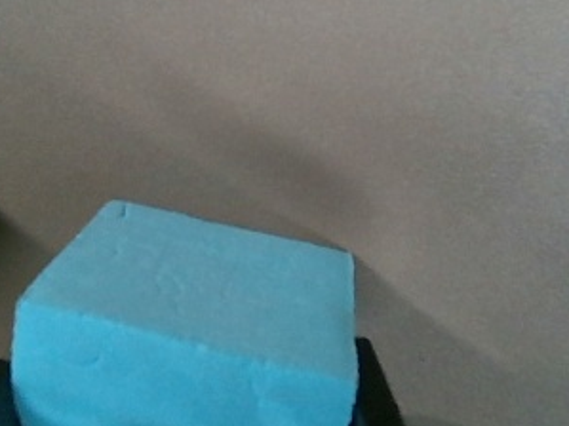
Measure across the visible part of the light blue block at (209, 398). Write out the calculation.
True span ≈ 5.8 cm
Edges: (13, 376), (348, 414)
Span in pixels = √((348 − 13)² + (414 − 376)²) = 337 px
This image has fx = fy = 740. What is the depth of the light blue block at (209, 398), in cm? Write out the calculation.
Distance from the camera = focal length × true span ÷ span in pixels = 740 × 5.8 ÷ 337 = 12.7 cm
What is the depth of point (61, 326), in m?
0.13
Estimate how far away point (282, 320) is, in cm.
13.7
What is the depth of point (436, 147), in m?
0.17
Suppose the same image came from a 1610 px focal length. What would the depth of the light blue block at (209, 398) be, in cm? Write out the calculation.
Distance from the camera = focal length × true span ÷ span in pixels = 1610 × 5.8 ÷ 337 = 27.7 cm
